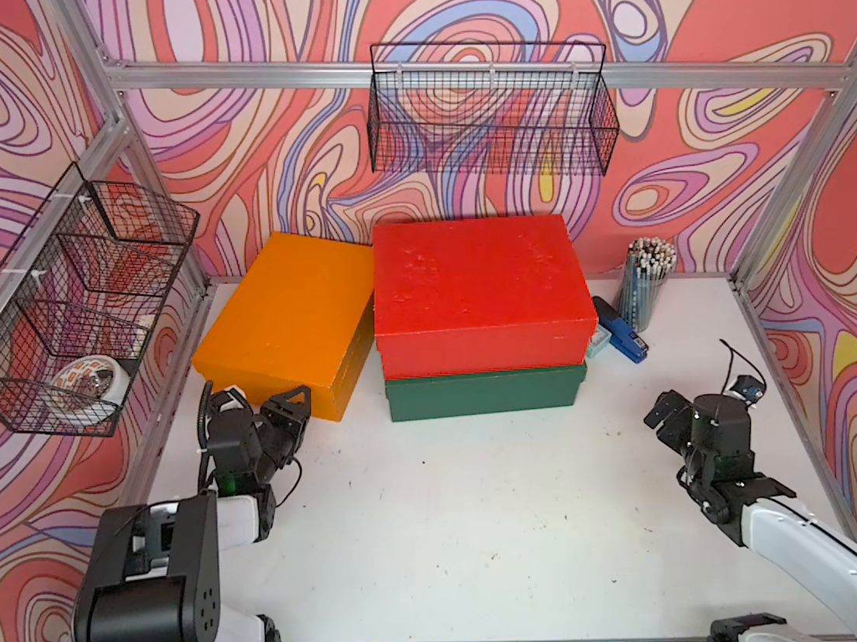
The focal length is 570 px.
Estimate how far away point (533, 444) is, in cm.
98.4
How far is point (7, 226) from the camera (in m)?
0.721
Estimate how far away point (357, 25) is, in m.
0.879
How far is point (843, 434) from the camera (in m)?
0.961
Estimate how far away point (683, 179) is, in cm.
109.3
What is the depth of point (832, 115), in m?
0.954
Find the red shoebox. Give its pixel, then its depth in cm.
(449, 293), 88.7 cm
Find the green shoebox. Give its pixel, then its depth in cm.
(559, 387), 94.3 cm
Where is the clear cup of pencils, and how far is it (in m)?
(650, 260), 1.007 m
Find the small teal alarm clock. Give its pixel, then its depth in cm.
(601, 337), 109.3 cm
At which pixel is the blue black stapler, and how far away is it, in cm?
(620, 332), 109.3 cm
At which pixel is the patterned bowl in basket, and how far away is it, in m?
(84, 393), 0.711 m
